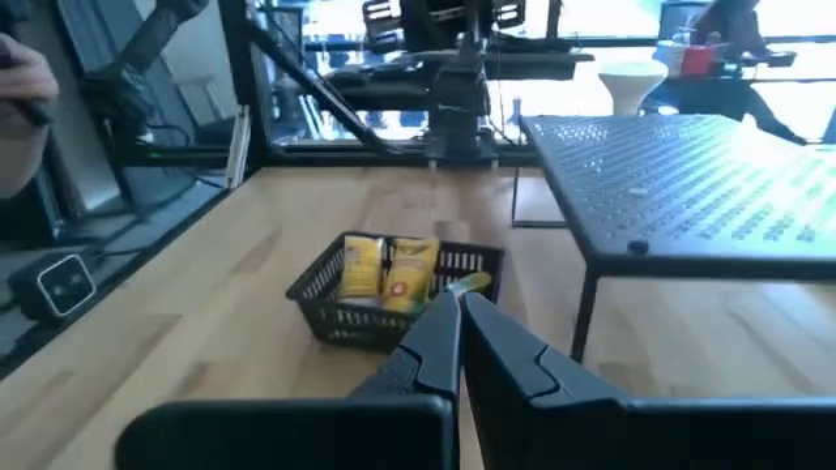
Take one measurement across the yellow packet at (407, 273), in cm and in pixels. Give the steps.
True size ~ 3.4 cm
Edges: (391, 269), (431, 279)
Size in the image = sqrt((431 - 391)**2 + (279 - 269)**2) = 41 px
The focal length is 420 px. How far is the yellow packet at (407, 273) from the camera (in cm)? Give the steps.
Distance from the camera = focal length * true size / size in the image = 420 * 3.4 / 41 = 34.8 cm
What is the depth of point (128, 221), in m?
2.397
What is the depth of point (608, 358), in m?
0.328
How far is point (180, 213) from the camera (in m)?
0.583
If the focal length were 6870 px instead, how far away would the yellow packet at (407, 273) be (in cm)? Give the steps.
Distance from the camera = focal length * true size / size in the image = 6870 * 3.4 / 41 = 569.7 cm
